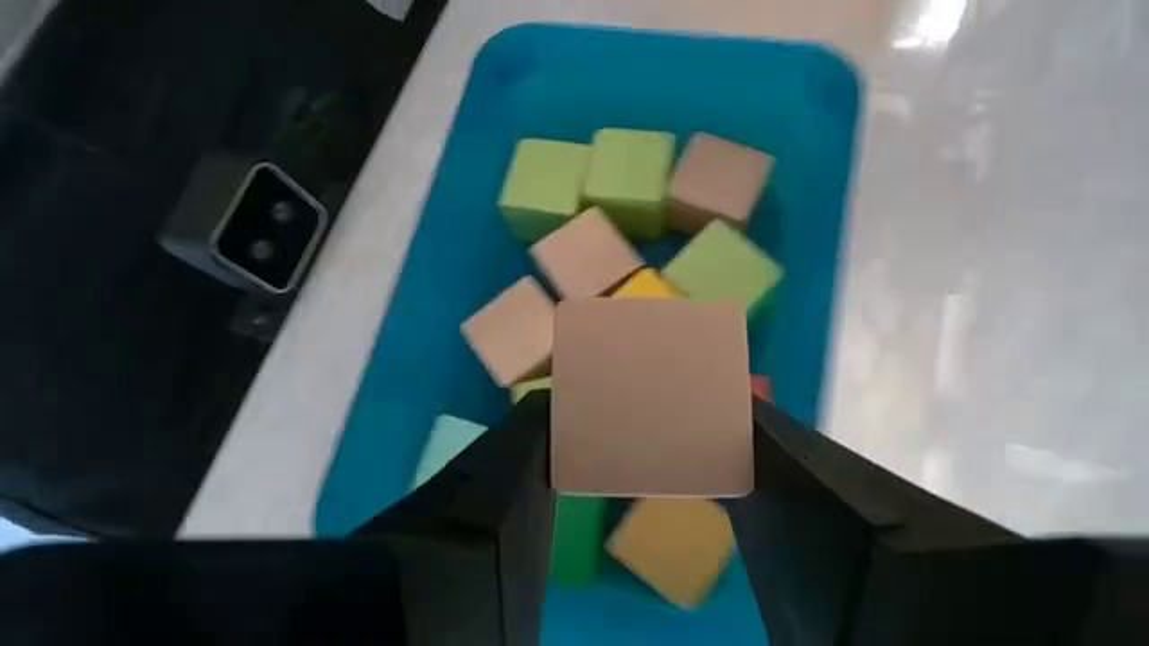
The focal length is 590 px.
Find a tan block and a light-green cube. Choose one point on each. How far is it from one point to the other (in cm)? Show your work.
Tan block: at (652, 361), depth: about 8.9 cm
Light-green cube: at (632, 153), depth: about 21.3 cm
Gap in the image plane: about 6.9 cm
Depth gap = 21.3 - 8.9 = 12.4 cm
Straight-line distance = sqrt(gap in the image plane^2 + depth gap^2) = sqrt(6.9^2 + 12.4^2) = 14.2 cm
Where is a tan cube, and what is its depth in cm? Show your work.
Location: (584, 257)
Edges: (551, 281), (619, 234)
Size in pixels = sqrt((619 - 551)^2 + (281 - 234)^2) = 83 px
True size: about 2.9 cm
Distance = focal length * true size / size in pixels = 590 * 2.9 / 83 = 20.6 cm
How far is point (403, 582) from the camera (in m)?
0.04
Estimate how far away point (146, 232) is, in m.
0.36
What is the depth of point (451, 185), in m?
0.20
